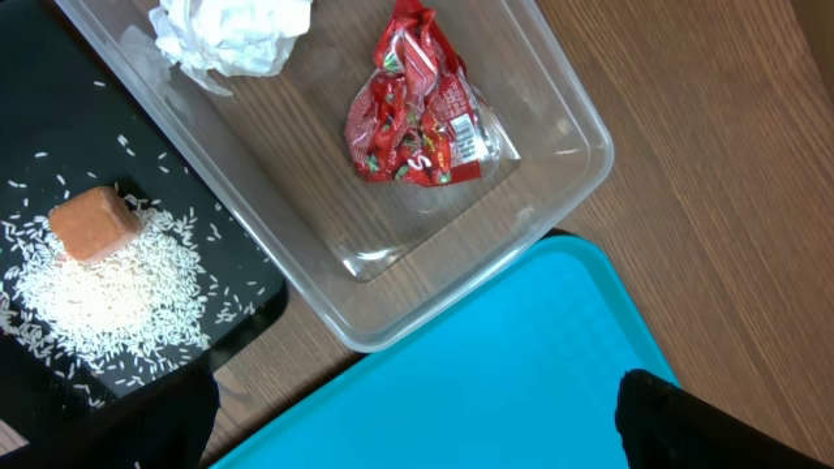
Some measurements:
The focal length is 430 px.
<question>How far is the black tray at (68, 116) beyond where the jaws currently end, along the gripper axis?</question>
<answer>About 207 millimetres along the axis.</answer>
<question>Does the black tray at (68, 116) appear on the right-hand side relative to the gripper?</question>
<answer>no</answer>
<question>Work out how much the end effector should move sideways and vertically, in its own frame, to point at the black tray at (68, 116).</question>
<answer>Go 227 millimetres left and 22 millimetres up.</answer>
